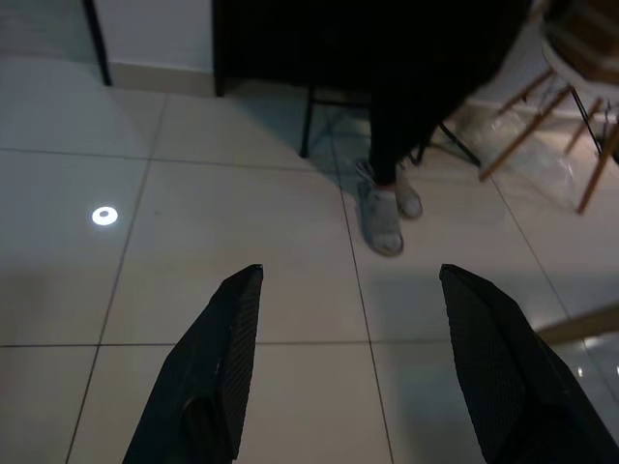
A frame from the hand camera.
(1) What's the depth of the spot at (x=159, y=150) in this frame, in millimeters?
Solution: 1108 mm
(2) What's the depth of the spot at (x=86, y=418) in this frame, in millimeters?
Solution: 683 mm
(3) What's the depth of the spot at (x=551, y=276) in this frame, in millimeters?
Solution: 1068 mm
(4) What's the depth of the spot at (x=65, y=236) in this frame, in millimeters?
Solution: 892 mm
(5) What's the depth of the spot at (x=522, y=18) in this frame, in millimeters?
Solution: 818 mm
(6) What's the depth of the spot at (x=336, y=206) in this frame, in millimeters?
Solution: 1086 mm
